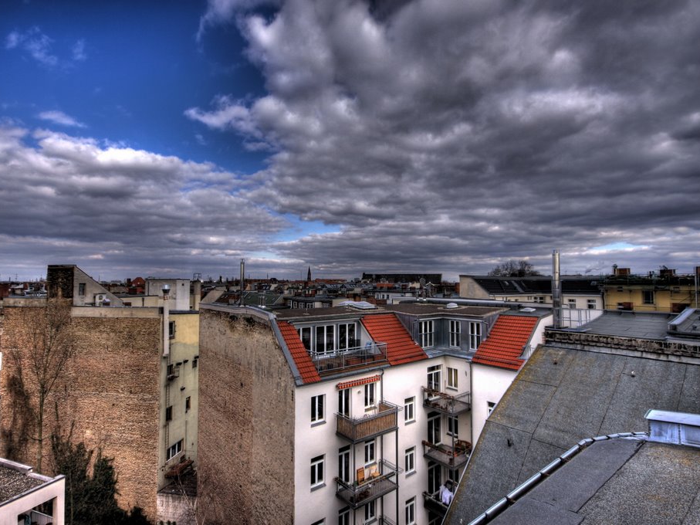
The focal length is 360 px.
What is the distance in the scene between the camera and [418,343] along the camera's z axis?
1996 centimetres

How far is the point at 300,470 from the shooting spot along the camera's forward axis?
1399 cm

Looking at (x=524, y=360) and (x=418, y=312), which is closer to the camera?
(x=524, y=360)

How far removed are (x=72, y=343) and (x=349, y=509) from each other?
20089 millimetres

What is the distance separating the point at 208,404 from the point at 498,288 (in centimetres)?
3862

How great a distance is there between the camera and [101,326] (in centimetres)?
2252

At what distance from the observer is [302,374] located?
14.4 metres

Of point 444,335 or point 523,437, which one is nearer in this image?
point 523,437

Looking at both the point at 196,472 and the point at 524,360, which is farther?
the point at 196,472

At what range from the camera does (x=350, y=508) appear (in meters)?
15.5

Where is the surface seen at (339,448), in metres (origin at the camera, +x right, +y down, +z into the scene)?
(-0.45, 8.04, 15.38)

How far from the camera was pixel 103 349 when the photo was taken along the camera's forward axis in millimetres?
22393

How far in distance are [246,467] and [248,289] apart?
1855 inches

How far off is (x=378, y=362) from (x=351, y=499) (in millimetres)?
5697

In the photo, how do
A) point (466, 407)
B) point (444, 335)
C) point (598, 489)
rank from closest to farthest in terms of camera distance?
1. point (598, 489)
2. point (466, 407)
3. point (444, 335)

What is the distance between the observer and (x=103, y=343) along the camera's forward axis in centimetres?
2241

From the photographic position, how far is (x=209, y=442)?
788 inches

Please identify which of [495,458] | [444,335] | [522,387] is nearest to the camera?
[495,458]

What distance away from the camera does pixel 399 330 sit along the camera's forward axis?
19.8 metres

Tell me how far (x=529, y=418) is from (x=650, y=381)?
11.1ft

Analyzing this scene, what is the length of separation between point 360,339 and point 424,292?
113 ft

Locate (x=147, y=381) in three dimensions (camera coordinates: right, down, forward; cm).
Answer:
(-1283, 757, 2212)

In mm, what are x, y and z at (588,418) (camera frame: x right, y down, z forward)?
(6252, 4126, 9560)
